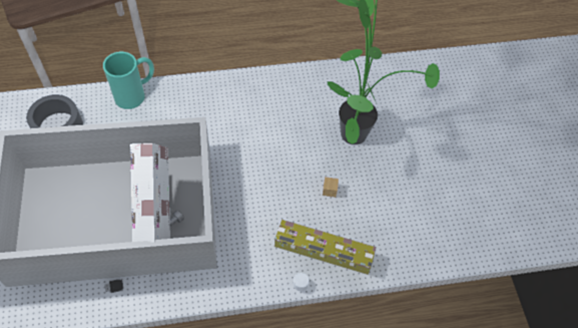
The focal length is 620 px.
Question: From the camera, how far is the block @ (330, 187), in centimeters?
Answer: 121.9 centimetres

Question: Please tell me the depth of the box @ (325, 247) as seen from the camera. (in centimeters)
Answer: 114.2 centimetres

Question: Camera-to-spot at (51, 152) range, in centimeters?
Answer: 120.7 centimetres

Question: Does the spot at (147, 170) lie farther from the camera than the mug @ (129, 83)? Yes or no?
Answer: No

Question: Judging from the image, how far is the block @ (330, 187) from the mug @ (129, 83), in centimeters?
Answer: 45.8 centimetres

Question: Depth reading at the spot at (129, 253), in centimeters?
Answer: 105.1 centimetres

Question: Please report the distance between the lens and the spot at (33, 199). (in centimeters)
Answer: 120.7 centimetres

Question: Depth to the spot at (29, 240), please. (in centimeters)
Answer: 116.1 centimetres

